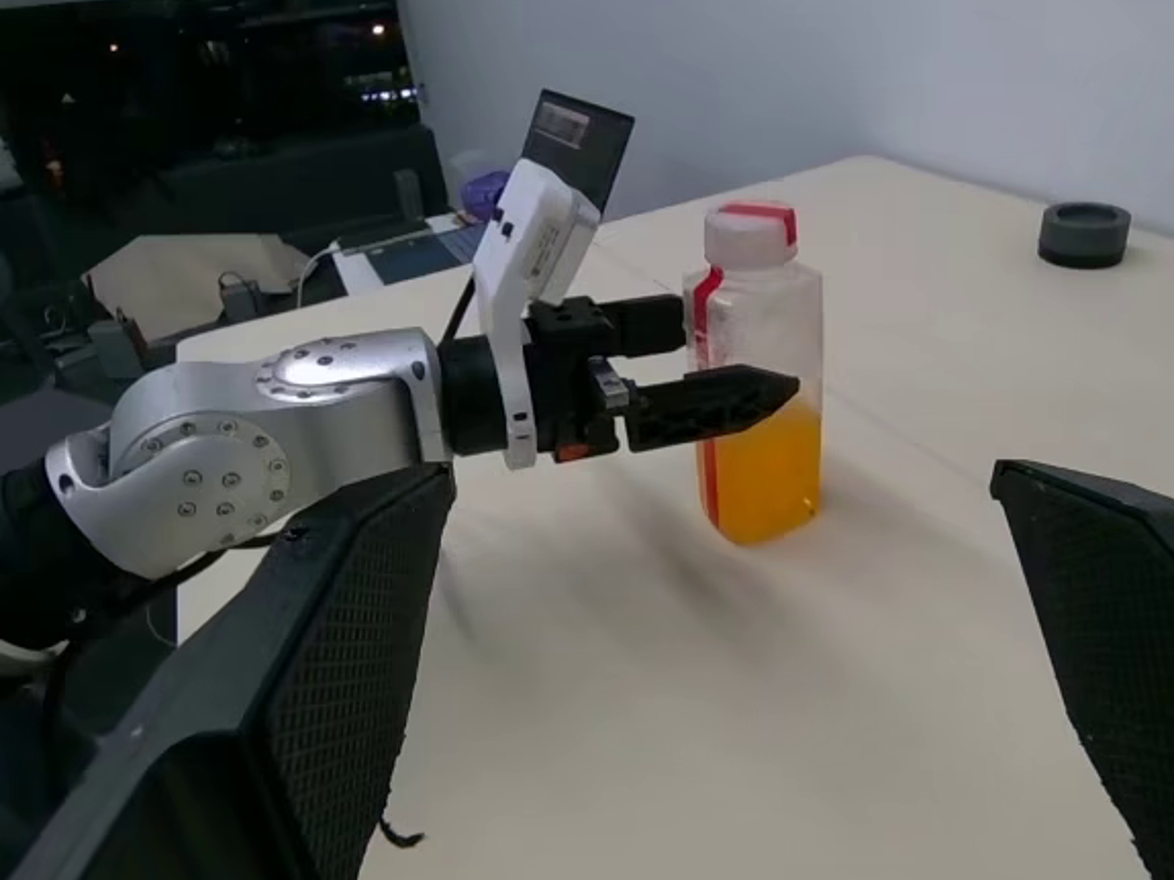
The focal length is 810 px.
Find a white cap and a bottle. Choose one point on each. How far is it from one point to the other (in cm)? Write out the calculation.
White cap: pixel (746, 235), depth: about 32.2 cm
Bottle: pixel (756, 303), depth: about 32.8 cm
Difference in the image plane: about 2.7 cm
Depth difference = 32.8 - 32.2 = 0.6 cm
Straight-line distance = sqrt(difference in the image plane^2 + depth difference^2) = sqrt(2.7^2 + 0.6^2) = 2.8 cm
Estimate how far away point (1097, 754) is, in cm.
8.1
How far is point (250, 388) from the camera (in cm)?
26.8
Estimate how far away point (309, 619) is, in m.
0.065
